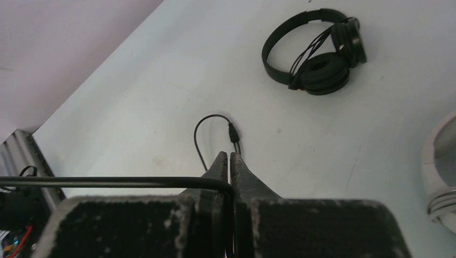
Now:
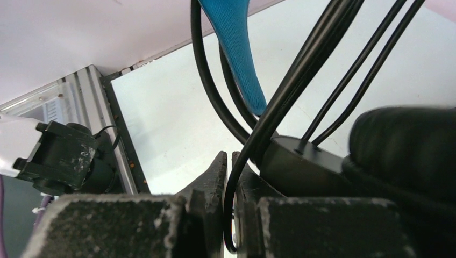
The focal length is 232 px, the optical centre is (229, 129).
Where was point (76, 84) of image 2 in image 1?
[6, 150]
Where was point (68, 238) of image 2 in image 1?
on the gripper
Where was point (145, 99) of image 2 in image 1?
[60, 136]
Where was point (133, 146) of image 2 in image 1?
[55, 176]
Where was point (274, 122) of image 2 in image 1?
moved
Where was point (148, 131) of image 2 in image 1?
[63, 159]
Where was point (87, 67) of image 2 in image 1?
[13, 133]
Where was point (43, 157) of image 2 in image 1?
moved
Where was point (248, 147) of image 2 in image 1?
moved
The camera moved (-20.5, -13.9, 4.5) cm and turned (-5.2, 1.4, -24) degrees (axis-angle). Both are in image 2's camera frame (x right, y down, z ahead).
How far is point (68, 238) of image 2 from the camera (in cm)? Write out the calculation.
Match in image 1: it moves with the camera, so can't triangulate
Depth ≈ 3.1 cm
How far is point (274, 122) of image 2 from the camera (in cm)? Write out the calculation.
Match in image 1: it moved, so can't triangulate
Depth ≈ 8.2 cm
